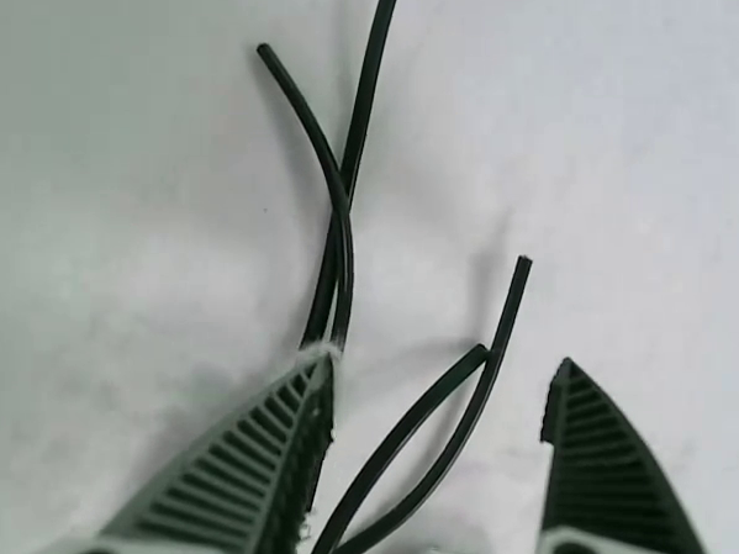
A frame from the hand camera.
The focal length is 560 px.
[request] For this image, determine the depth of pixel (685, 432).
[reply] 7.2 in
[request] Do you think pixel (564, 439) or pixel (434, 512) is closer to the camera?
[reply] pixel (564, 439)
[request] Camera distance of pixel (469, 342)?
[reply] 6.5 in
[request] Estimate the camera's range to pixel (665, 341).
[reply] 7.0 in
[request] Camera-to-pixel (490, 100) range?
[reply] 6.3 in
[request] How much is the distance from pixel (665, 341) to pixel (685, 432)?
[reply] 1.3 in
